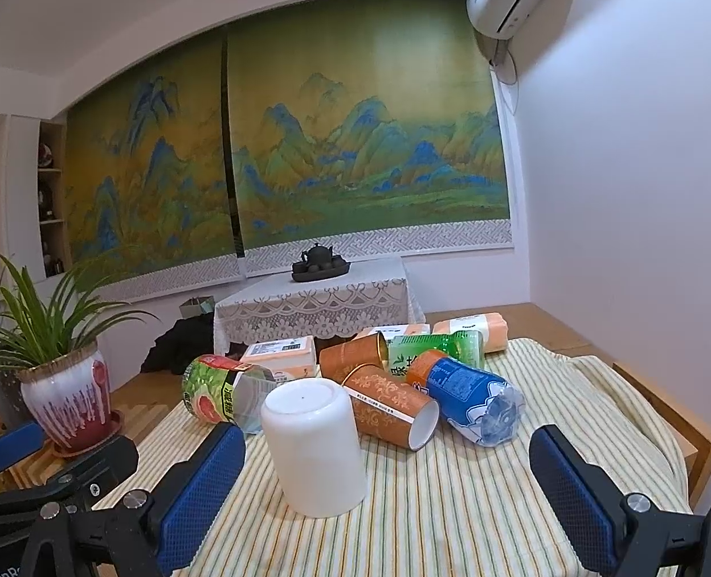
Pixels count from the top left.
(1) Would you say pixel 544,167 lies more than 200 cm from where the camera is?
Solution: no
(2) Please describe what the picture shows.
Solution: The picture shows a gripper facing a table with a striped cloth that holds cups, bottles and soft packages, with a potted plant to the left and landscape-painted blinds behind.
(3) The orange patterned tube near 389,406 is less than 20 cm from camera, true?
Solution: no
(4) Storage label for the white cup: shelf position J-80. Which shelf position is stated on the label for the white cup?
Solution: Shelf position J-80
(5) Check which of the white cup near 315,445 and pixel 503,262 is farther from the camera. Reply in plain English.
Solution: Of the white cup near 315,445 and pixel 503,262, the one farther from the camera is pixel 503,262.
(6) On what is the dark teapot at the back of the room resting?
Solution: The dark teapot is on a tray on top of the table covered with a white lace cloth.
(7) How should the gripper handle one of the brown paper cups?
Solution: It should grasp the cup gently around its side so that the thin wall is not crushed.
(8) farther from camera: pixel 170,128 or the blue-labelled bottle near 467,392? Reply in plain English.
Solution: Ranking pixel 170,128 and the blue-labelled bottle near 467,392 by depth, the farther comes out as pixel 170,128.
